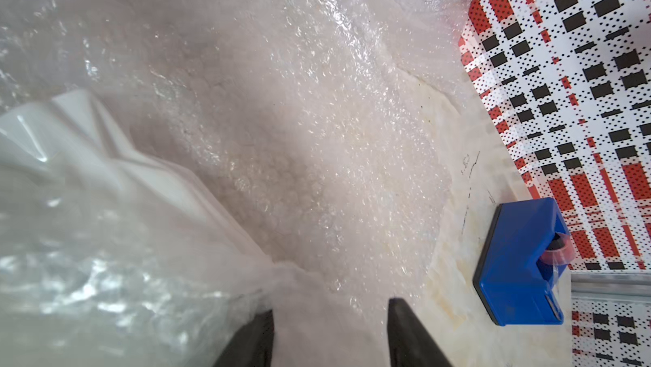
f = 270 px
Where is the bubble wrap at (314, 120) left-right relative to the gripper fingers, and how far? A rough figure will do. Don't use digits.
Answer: One centimetre to the left.
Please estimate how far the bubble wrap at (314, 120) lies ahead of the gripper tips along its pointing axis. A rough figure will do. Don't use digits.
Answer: Fifteen centimetres.
